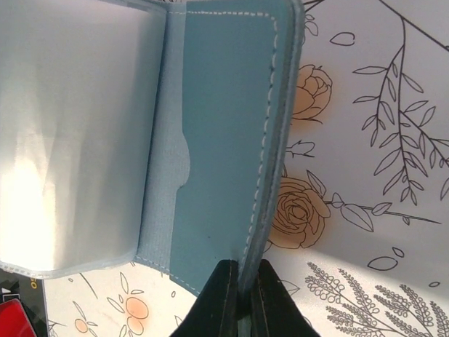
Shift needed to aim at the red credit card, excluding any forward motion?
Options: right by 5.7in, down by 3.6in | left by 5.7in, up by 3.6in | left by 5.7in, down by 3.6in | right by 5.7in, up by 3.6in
left by 5.7in, down by 3.6in
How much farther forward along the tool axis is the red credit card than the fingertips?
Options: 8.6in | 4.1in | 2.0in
2.0in
